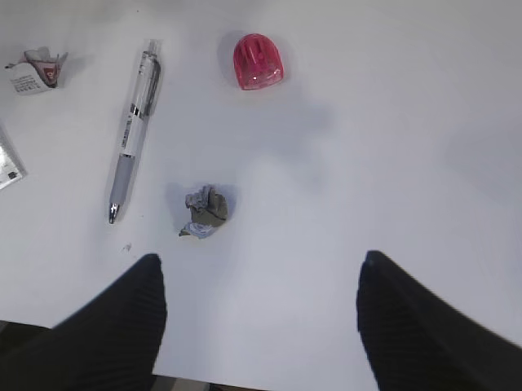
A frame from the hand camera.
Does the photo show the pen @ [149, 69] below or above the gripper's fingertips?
above
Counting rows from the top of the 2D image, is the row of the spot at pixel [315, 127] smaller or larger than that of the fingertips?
smaller
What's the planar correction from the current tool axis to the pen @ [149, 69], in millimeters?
82 millimetres left, 21 millimetres up
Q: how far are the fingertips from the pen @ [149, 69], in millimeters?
roughly 245 millimetres
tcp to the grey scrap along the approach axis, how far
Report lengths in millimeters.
roughly 172 millimetres
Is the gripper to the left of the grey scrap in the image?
no
